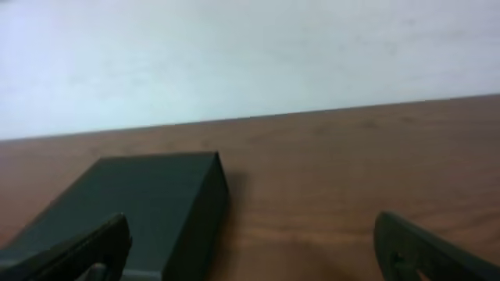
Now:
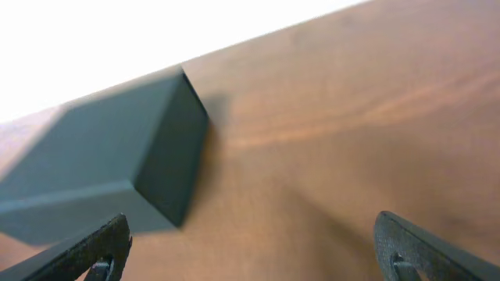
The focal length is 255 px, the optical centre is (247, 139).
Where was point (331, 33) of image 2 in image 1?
[351, 131]
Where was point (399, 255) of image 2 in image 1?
on the gripper
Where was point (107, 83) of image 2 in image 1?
[130, 126]
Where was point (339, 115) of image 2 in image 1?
[355, 226]
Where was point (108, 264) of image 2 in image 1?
on the gripper
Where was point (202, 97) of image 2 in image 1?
[223, 170]
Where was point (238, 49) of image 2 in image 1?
[262, 125]
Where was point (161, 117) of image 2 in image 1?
[193, 205]
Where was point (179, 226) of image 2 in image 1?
out of view
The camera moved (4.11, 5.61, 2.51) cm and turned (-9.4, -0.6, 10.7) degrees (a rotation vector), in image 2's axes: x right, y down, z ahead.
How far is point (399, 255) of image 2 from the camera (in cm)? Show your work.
Match in image 1: it moves with the camera, so can't triangulate
Depth ≈ 7.8 cm
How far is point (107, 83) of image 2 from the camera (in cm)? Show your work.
Match in image 1: (130, 126)
Lens distortion: small
Without the rotation = (130, 126) rotated by (9.4, 0.6, -10.7) degrees = (127, 106)
Parallax in y = 106 - 83 = 23 px
Pixels from centre = 106 - 139 = -33 px
Depth = (focal length * move down - pixels from centre * move ahead) / parallax = (255 * 5.61 - (-33) * 2.51) / 23 = (1430.55 - (-82.83)) / 23 = 1513.38 / 23 = 65.8 cm
